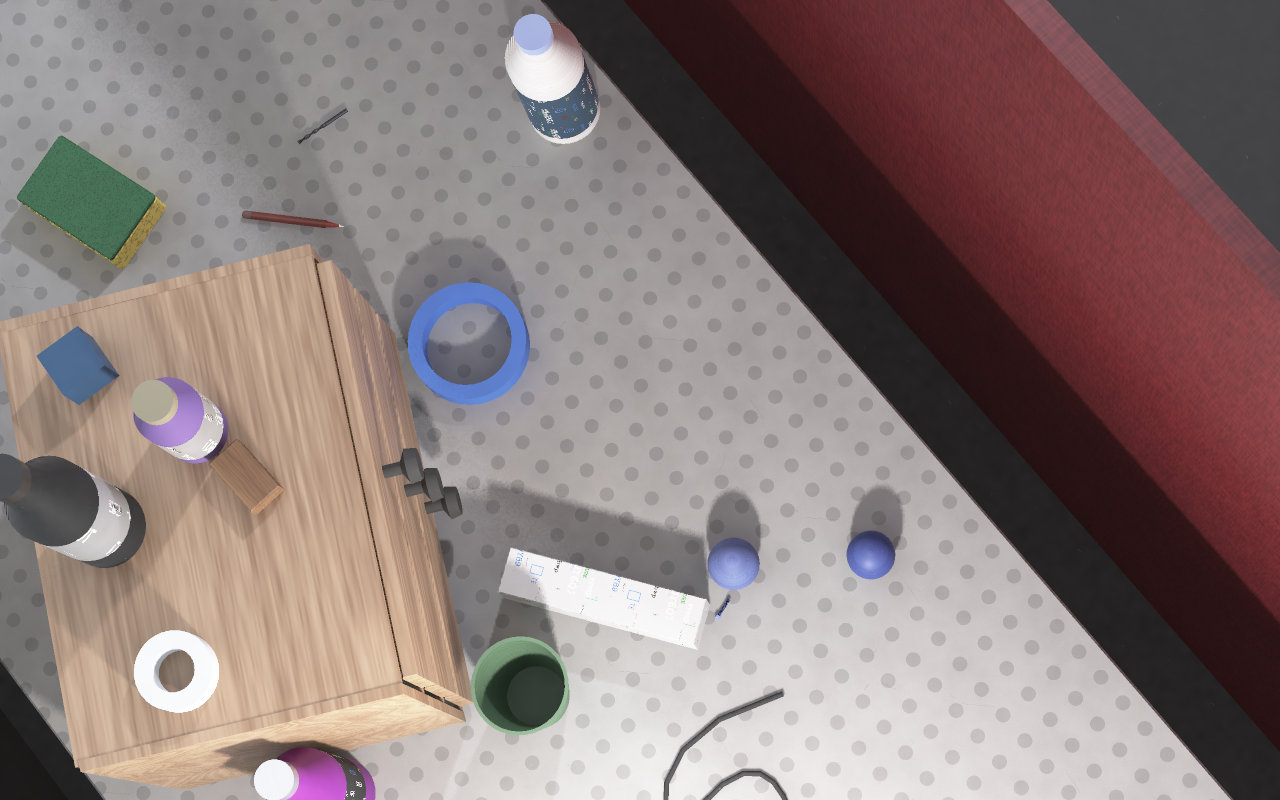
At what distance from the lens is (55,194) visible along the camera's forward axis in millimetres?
2231

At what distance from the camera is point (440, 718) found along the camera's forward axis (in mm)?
2081

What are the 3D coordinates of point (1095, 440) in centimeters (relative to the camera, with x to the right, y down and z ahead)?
(41.2, 3.7, 235.4)

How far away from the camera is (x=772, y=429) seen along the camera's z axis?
2.170 metres

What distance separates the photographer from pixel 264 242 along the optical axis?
224.5 cm

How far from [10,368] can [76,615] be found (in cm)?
19.6

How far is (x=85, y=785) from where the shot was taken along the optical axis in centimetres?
279.6

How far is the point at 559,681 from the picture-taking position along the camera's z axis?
2142 millimetres

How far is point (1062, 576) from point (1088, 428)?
427 millimetres

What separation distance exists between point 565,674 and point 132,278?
1.764ft

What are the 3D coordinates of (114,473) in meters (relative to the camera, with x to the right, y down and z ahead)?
(-0.390, 0.055, 1.932)

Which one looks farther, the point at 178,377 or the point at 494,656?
the point at 494,656

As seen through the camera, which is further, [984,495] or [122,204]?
[984,495]

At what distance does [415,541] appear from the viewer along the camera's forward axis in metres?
2.035

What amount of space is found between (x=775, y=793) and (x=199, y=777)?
46.5 cm

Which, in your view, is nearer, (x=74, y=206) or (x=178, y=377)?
(x=178, y=377)

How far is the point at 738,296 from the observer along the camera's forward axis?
2195 millimetres

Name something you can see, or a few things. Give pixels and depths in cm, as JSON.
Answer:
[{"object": "bottle", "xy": [179, 419], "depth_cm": 183.5}]
